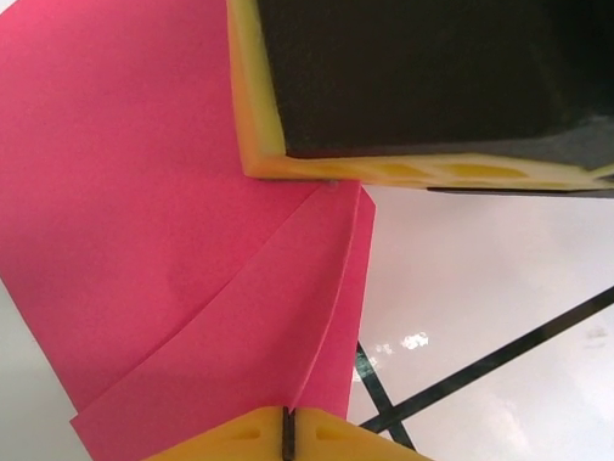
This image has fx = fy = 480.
* **range to the pink paper located at <139, 206>:** 12.8 cm
* **3D distance between the pink paper located at <139, 206> and the point at <589, 204>:** 12.7 cm
* **real distance the point at <291, 315> to the point at <512, 232>:** 6.7 cm
* **the point at <369, 321> camera depth:** 12.6 cm
* **depth to the point at <99, 333>:** 11.8 cm
